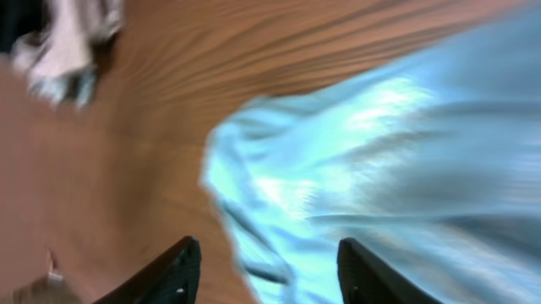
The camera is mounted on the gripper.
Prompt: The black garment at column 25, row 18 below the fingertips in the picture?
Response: No.

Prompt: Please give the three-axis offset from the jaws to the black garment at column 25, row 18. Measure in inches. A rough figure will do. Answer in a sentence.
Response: Expressed in the hand's own frame, the displacement to the black garment at column 25, row 18 is 11 inches to the left, 3 inches up and 11 inches forward.

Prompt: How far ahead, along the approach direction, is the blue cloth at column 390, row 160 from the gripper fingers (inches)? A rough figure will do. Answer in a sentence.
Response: Ignoring sideways offset, the blue cloth is ahead of the fingertips along the gripper's pointing direction by 4 inches.

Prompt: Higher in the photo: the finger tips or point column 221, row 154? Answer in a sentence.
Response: In the photo, point column 221, row 154 appears higher than the finger tips.

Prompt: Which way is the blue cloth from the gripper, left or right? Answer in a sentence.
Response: To center on the blue cloth, the arm must translate right.

